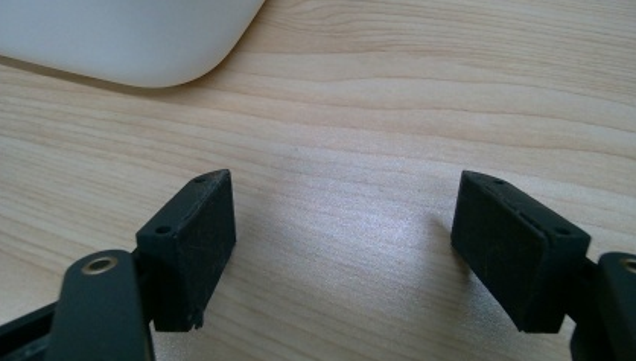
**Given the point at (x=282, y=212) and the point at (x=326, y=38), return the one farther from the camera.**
The point at (x=326, y=38)

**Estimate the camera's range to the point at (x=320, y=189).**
113mm

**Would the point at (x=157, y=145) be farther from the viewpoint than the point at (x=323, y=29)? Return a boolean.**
False

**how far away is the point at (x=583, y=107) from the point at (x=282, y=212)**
127mm

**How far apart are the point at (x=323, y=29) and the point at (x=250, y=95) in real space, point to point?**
50mm

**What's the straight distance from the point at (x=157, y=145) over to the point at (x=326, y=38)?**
86mm

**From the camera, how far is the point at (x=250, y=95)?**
133mm

